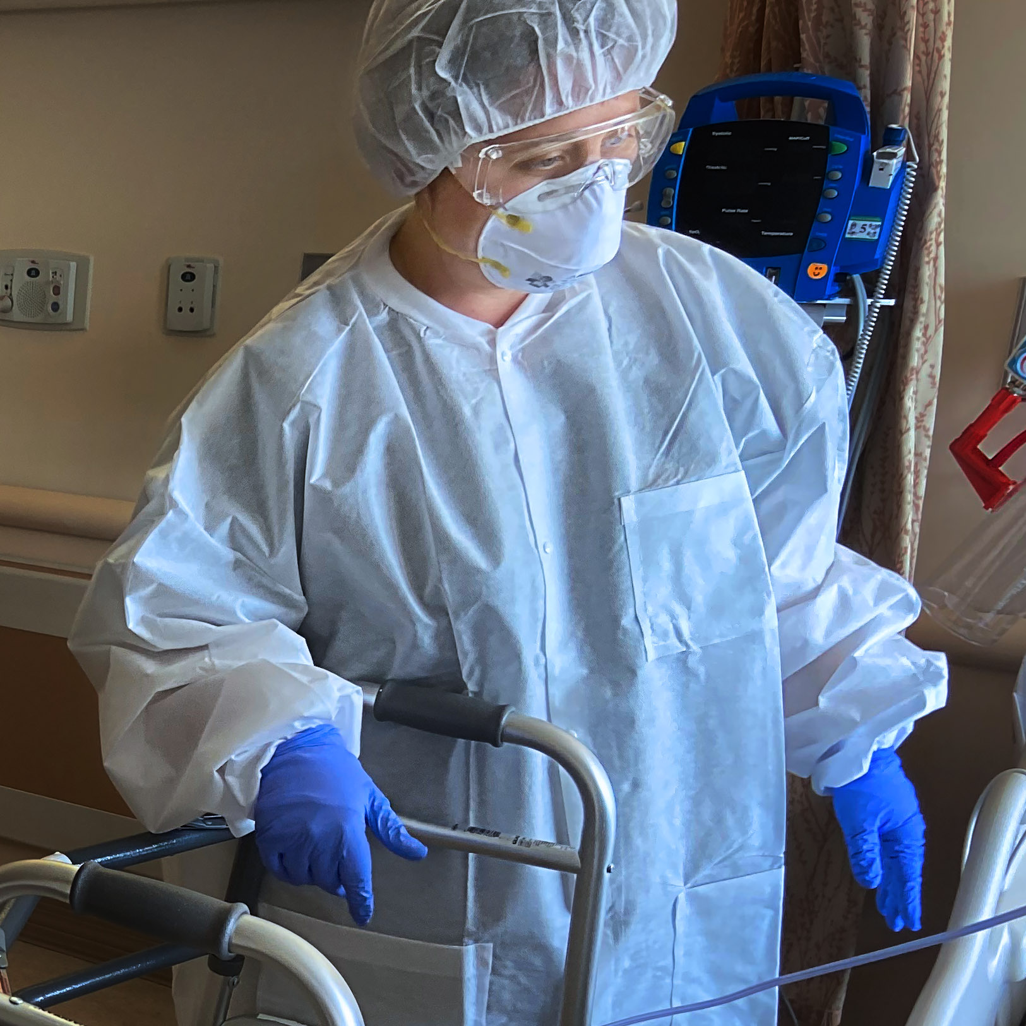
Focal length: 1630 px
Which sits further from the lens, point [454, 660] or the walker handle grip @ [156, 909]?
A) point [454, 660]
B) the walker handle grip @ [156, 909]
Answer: A
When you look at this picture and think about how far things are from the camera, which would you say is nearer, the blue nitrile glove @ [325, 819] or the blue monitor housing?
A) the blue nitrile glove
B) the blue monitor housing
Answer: A
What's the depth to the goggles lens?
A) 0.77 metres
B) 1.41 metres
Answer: B
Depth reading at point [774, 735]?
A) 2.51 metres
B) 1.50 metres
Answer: B
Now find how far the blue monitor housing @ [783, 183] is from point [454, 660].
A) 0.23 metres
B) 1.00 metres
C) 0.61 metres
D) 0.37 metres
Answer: C
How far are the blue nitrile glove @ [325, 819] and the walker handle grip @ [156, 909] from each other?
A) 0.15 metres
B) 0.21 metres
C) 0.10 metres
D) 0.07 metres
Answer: B
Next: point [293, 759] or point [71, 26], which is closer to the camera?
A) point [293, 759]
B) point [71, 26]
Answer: A
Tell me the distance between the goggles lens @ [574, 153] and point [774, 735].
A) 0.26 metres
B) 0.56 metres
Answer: B
